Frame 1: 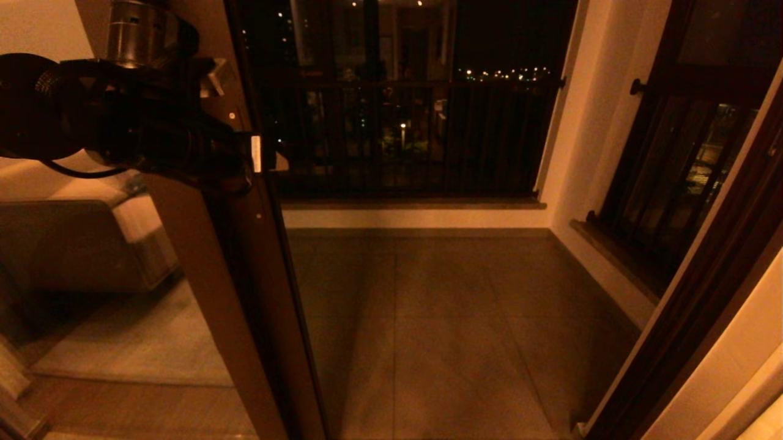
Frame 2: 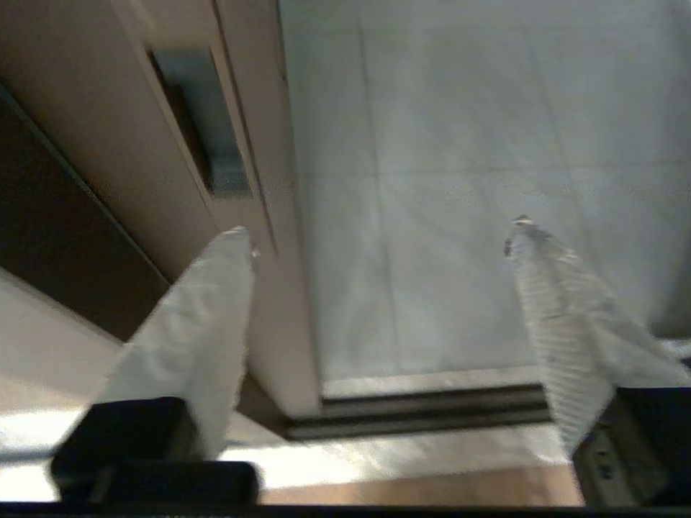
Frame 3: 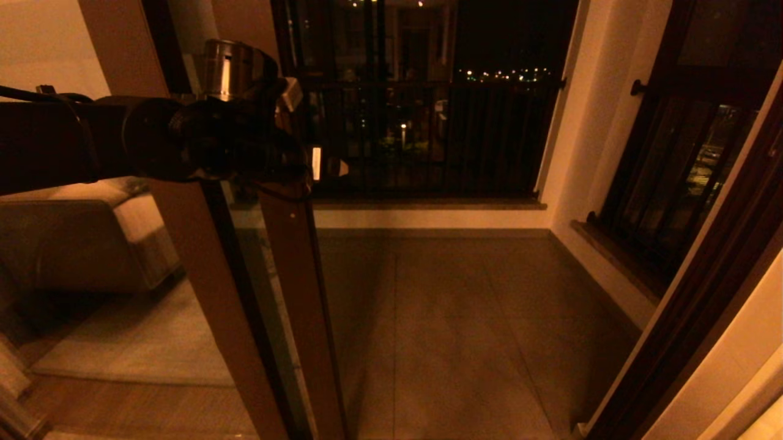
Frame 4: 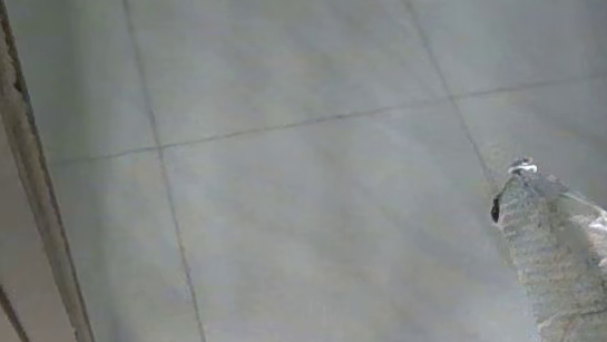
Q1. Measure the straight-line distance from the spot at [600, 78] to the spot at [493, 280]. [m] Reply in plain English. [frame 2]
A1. ~0.89 m

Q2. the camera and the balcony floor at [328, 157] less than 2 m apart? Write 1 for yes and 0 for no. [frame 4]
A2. 1

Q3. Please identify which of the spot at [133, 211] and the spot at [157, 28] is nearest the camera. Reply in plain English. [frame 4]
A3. The spot at [133, 211] sits closer.

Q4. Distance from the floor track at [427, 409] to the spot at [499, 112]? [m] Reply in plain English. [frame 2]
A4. Just about 1.01 m.

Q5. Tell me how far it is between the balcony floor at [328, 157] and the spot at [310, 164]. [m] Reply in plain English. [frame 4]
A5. Around 0.04 m.

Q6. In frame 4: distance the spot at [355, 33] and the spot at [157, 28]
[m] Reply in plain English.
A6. About 0.43 m.

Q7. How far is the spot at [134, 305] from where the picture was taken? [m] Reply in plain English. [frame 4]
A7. Somewhere near 1.27 m.

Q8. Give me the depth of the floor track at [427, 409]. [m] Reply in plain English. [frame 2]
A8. About 1.20 m from the camera.

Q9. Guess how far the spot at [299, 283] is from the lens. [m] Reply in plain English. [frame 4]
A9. About 1.35 m from the camera.

